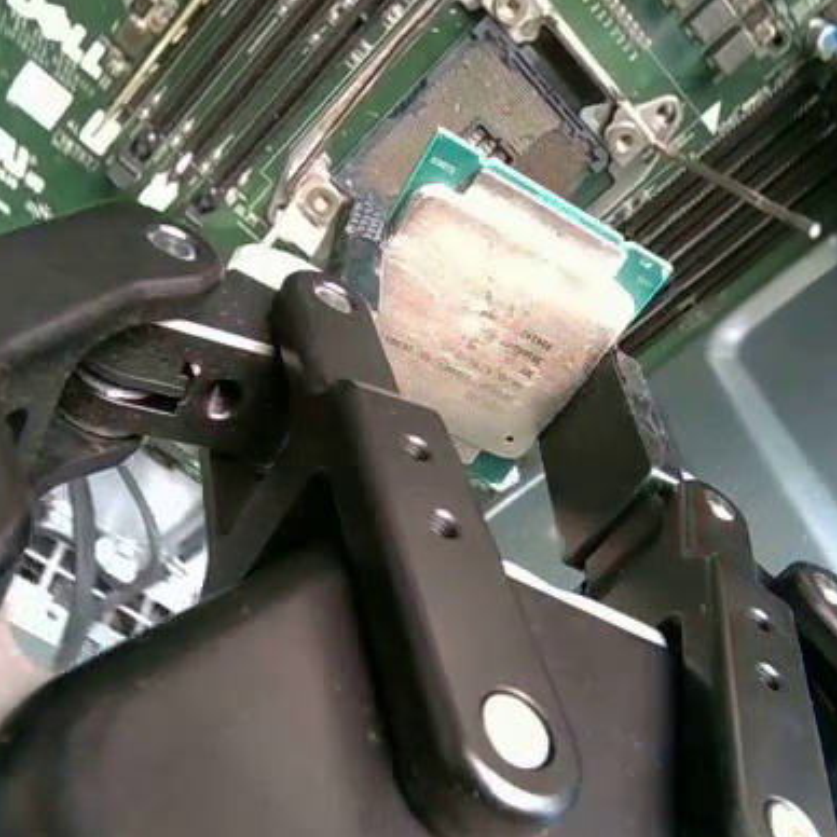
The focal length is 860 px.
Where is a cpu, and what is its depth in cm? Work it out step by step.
Location: (503, 316)
Endpoints: (383, 239), (589, 374)
Size in pixels = √((589 − 383)² + (374 − 239)²) = 246 px
Physical size ≈ 4.5 cm
Distance = focal length × physical size / size in pixels = 860 × 4.5 / 246 = 15.7 cm
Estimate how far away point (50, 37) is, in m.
0.219
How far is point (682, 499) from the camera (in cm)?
12.5
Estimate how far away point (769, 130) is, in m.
0.237
